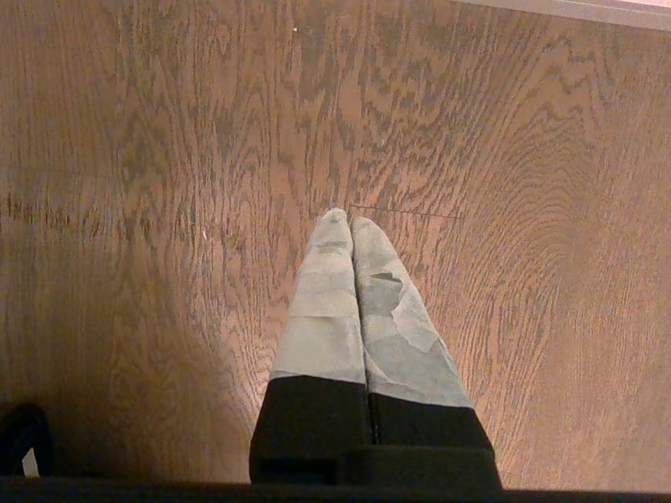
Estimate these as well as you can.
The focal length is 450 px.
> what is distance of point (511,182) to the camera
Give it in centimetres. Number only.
52.6
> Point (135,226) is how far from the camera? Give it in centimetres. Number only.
50.0
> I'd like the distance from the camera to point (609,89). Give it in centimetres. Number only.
51.2
